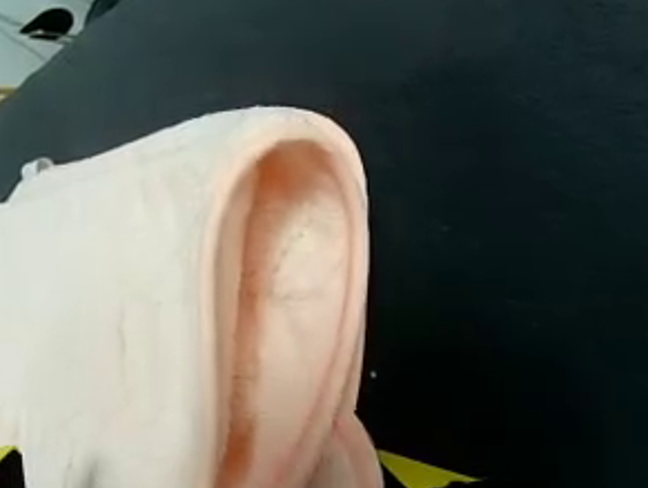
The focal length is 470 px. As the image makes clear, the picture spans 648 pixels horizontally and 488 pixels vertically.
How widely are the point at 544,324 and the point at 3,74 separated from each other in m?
2.305

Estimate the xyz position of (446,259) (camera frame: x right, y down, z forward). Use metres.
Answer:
(0.030, 0.003, 0.111)

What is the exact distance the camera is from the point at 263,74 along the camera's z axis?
181 millimetres

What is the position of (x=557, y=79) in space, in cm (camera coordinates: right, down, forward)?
(6.3, -4.3, 10.7)

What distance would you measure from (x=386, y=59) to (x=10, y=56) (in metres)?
2.254

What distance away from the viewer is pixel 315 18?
17.4 cm

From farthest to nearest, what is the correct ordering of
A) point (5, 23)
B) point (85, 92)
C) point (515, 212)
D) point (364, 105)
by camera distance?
point (5, 23)
point (85, 92)
point (364, 105)
point (515, 212)

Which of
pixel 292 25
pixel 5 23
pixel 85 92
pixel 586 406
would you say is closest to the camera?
pixel 586 406

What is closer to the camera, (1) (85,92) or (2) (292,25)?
(2) (292,25)

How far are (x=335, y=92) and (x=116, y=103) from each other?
0.576ft

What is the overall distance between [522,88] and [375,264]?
2.46 inches

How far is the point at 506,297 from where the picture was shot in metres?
0.100

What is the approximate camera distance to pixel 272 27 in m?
0.190

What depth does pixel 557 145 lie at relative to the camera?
103 mm

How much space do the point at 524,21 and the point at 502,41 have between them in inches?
0.41

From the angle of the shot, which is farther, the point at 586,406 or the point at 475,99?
the point at 475,99

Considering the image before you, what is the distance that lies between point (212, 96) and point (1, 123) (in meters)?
0.446

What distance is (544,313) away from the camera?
0.307 feet

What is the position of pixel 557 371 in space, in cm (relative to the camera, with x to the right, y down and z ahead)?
(5.1, 2.4, 8.8)

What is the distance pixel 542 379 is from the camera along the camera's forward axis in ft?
0.293

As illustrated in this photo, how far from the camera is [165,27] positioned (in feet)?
0.855

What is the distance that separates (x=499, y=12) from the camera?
0.124 meters
